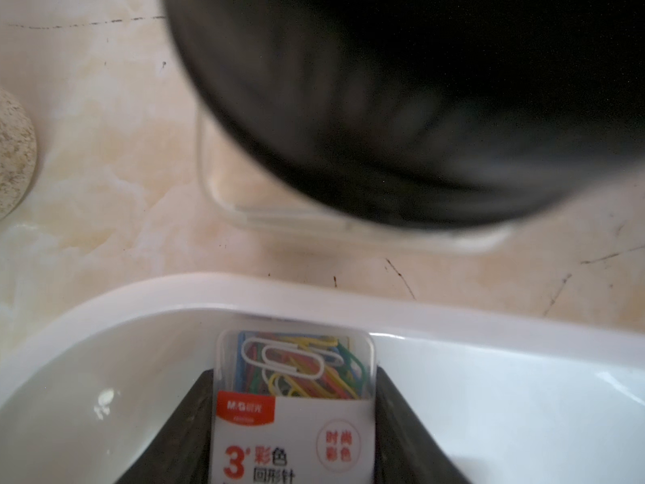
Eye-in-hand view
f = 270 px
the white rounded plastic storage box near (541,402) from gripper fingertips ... 3.7 in
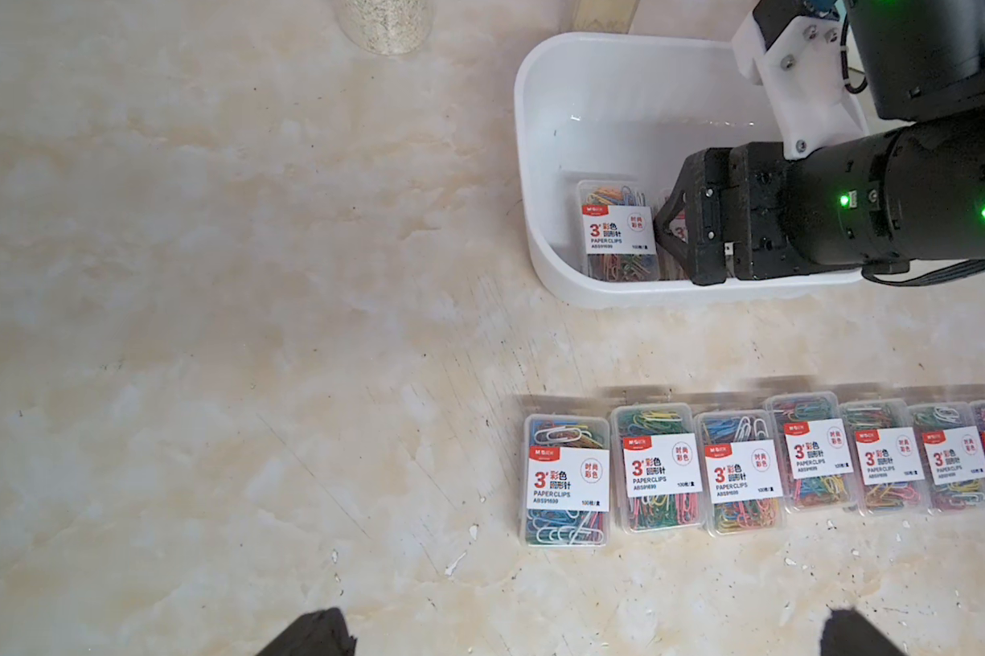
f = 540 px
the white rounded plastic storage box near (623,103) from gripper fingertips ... 14.2 in
